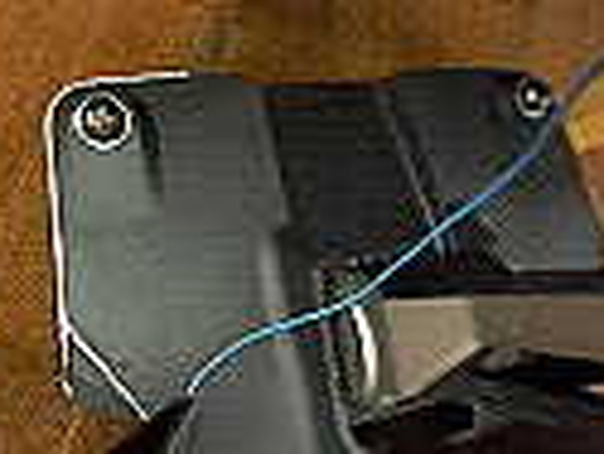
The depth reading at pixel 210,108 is 45.5cm.
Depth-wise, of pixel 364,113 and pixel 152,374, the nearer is pixel 152,374.
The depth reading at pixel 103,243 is 38.7cm.
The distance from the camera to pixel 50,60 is 67.2cm.
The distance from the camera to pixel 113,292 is 37.8cm.
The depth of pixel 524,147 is 60.2cm.
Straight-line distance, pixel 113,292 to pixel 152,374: 8.0cm.
